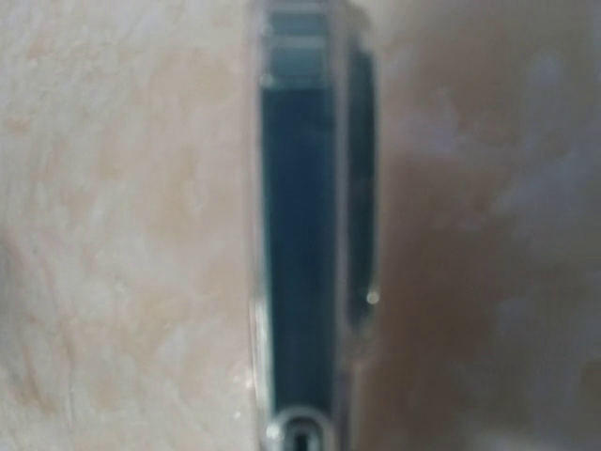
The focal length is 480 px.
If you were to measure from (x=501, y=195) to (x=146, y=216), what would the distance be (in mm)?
144

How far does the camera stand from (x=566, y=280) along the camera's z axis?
0.321ft

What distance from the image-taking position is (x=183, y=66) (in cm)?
18.2

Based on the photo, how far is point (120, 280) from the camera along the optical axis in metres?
0.21

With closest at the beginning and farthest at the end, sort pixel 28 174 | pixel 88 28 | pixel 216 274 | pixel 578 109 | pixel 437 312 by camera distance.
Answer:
pixel 578 109 < pixel 437 312 < pixel 216 274 < pixel 88 28 < pixel 28 174

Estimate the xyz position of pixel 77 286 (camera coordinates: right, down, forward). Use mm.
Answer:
(-117, 32, 243)

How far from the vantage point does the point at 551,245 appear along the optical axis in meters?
0.10

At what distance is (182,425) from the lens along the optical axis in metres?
0.19

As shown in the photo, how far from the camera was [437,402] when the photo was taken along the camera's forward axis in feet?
0.39

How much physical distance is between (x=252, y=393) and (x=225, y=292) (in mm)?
36

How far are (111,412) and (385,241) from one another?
0.18 m

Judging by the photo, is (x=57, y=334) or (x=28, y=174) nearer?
(x=57, y=334)

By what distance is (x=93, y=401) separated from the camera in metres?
0.24

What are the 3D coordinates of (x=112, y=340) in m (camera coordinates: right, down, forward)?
(-0.089, 0.056, 0.221)

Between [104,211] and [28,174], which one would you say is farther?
[28,174]

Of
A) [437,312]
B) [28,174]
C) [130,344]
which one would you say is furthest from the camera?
[28,174]

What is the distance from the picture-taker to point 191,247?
7.06 inches

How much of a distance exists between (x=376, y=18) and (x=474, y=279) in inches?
2.98

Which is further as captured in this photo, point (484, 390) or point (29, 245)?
point (29, 245)

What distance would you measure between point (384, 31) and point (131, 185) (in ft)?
0.43

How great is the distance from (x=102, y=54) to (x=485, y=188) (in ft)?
0.65

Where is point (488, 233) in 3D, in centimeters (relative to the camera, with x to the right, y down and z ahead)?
(4.6, 0.2, 10.9)

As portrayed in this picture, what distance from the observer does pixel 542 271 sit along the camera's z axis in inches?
3.99
